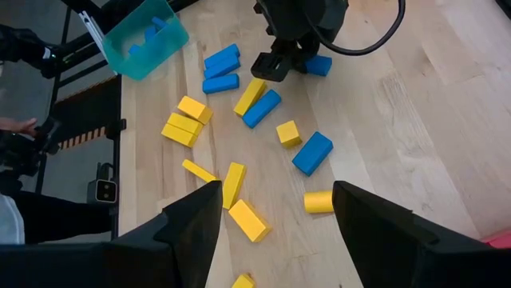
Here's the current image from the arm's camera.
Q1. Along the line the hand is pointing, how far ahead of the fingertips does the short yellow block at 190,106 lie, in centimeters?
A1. Around 39.1 cm.

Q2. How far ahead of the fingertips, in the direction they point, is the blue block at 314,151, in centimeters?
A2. Around 25.8 cm.

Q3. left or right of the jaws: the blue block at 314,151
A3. Right.

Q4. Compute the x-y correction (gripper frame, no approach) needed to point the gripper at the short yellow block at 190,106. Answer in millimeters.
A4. Left by 137 mm, down by 49 mm.

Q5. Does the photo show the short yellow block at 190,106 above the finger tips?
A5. Yes.

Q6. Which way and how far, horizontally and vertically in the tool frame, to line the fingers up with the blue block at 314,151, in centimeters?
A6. Right by 7.5 cm, down by 8.7 cm.

